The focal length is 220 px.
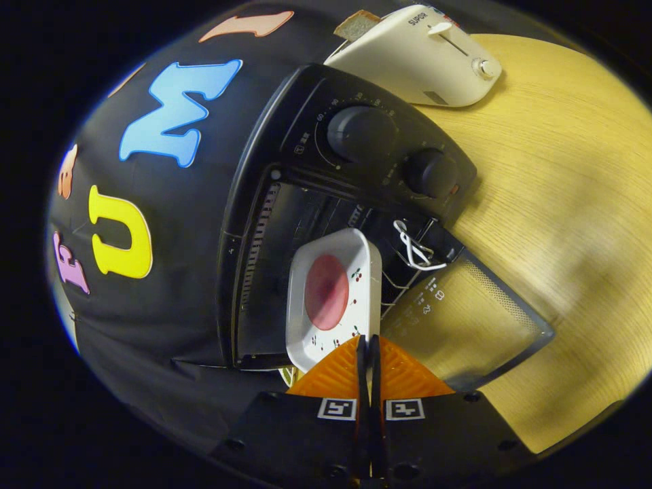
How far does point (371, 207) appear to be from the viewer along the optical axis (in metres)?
0.138

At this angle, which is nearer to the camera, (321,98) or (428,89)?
(321,98)

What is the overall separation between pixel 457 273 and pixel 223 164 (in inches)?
21.01

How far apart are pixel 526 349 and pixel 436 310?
99mm

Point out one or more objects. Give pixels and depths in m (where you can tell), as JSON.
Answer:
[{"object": "cream pop-up toaster", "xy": [423, 58]}, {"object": "open oven", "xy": [369, 170], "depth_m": 0.118}, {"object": "white square plate", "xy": [333, 298]}, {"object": "wire rack", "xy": [403, 271]}, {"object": "wooden table", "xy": [587, 224]}]

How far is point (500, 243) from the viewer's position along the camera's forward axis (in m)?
0.139

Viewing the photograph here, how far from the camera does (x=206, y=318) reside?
60.7 cm

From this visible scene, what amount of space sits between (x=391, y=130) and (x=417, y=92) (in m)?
0.190

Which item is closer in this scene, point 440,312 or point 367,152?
point 367,152

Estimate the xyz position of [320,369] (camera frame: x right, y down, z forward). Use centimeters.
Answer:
(-0.7, 7.5, 9.8)

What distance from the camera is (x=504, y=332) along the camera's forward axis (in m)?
0.110

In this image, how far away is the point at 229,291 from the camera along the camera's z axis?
149 millimetres

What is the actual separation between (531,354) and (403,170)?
0.176 meters

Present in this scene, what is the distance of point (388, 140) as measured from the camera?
0.103 metres

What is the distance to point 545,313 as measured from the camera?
3.34 inches

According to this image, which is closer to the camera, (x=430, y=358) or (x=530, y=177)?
(x=530, y=177)

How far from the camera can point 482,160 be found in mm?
168

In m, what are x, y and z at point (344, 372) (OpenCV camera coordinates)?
(0.005, 0.075, 0.093)
